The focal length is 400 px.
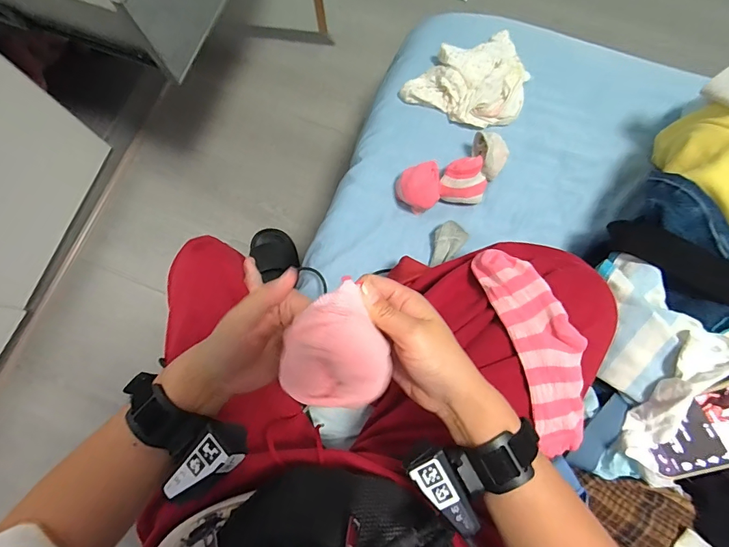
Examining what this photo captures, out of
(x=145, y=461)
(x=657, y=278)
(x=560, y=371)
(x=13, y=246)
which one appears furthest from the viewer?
(x=13, y=246)

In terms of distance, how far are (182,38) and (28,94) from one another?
489 millimetres

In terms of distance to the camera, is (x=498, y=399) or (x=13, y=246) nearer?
(x=498, y=399)

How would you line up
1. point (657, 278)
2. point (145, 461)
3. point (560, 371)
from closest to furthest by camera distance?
point (145, 461), point (560, 371), point (657, 278)

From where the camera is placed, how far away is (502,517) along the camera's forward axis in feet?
0.97

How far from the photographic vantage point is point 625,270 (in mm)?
478

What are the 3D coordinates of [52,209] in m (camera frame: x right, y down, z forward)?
(-0.736, -0.152, 0.965)

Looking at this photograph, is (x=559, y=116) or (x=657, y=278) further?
(x=559, y=116)

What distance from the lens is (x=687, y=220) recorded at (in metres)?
0.45

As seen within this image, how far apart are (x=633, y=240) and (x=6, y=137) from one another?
1.13 metres

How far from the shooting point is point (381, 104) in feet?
2.27

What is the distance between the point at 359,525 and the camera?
315 mm

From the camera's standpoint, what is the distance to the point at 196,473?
300 mm

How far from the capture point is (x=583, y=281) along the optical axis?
0.43 m

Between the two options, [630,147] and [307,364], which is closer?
[307,364]

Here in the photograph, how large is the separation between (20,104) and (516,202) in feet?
3.24

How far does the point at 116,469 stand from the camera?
0.30 metres

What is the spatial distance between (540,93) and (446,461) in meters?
0.61

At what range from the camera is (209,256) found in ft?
2.04

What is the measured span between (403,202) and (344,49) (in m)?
0.81

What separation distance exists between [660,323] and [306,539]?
429 mm

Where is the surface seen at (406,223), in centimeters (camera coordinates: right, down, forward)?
(6.5, -7.8, 63.1)

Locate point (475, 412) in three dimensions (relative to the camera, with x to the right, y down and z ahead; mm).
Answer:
(81, 101, 292)
